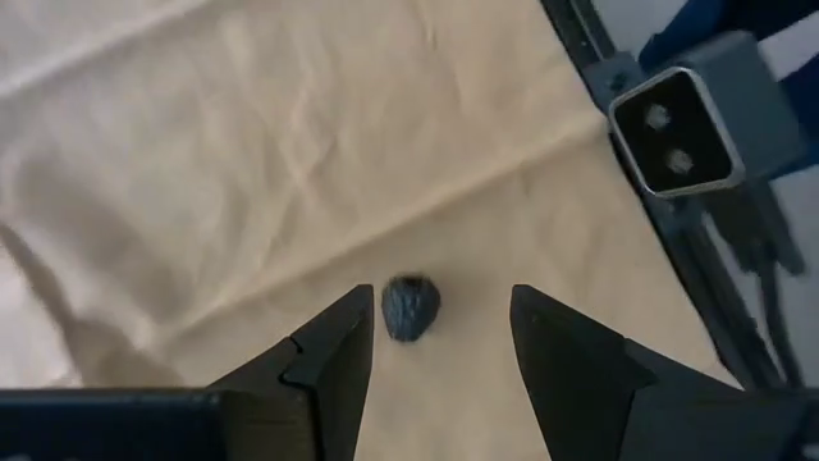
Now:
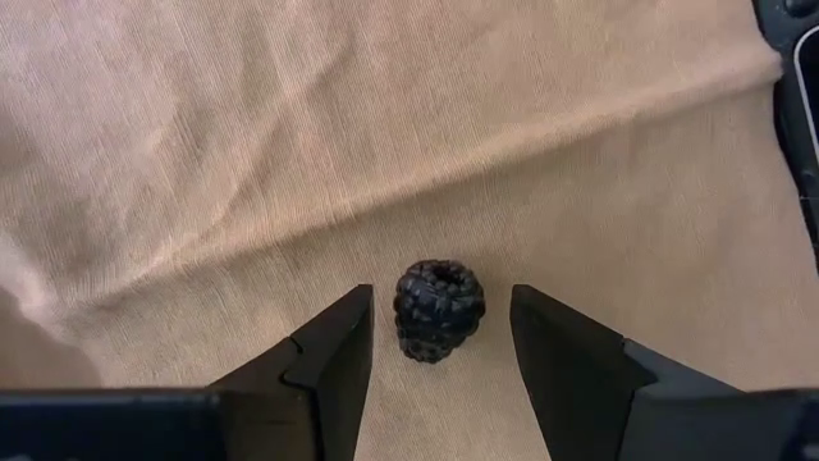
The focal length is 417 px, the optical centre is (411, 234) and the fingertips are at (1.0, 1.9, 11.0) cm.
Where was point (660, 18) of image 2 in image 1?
[529, 101]
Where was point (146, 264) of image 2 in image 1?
[214, 302]
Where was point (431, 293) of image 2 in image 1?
[402, 293]
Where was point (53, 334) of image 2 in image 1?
[154, 359]
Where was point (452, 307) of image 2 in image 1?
[416, 300]
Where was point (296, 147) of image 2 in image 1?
[305, 214]
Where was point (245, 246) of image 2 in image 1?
[278, 282]
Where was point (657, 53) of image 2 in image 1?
[531, 123]
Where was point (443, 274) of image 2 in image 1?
[409, 280]
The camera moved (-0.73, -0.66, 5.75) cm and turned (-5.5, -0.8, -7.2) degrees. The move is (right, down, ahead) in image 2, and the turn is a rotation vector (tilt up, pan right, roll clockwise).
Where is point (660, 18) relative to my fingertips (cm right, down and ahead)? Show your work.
Same point in image 1: (529, 101)
Lens distortion: small
Corrected for the turn = (529, 101) rotated by (5.5, 0.8, 7.2) degrees = (558, 72)
Shift in x = 558 - 660 = -102 px
Pixels from centre = 558 - 411 = 147 px
Depth = (focal length · move right - pixels from centre · move ahead) / shift = (417 · (-0.73) - 147 · 5.75) / (-102) = (-304.41 - 845.25) / (-102) = -1149.66 / (-102) = 11.3 cm
Right of the camera ≈ 6.9 cm
Down from the camera ≈ -5.9 cm
From the fingertips = (right, down, depth) - fingertips = (6.9, -5.9, 11.3) - (1.0, 1.9, 11.0) = (5.9, -7.8, 0.3) cm
Between the fingers? no
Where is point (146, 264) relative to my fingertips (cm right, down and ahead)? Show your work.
Same point in image 1: (214, 302)
Lens distortion: small
Corrected for the turn = (214, 302) rotated by (5.5, 0.8, 7.2) degrees = (218, 237)
Shift in x = 218 - 146 = 72 px
Pixels from centre = 218 - 411 = -193 px
Depth = (focal length · move right - pixels from centre · move ahead) / shift = (417 · (-0.73) - (-193) · 5.75) / 72 = (-304.41 - (-1109.75)) / 72 = 805.34 / 72 = 11.2 cm
Right of the camera = (x - centre x) · depth / focal length = (146 - 411) · 11.2 / 417 = -7.1 cm
Down from the camera = (y - centre y) · depth / focal length = (264 - 234) · 11.2 / 417 = 0.8 cm
From the fingertips = (right, down, depth) - fingertips = (-7.1, 0.8, 11.2) - (1.0, 1.9, 11.0) = (-8.1, -1.1, 0.2) cm
Between the fingers? no
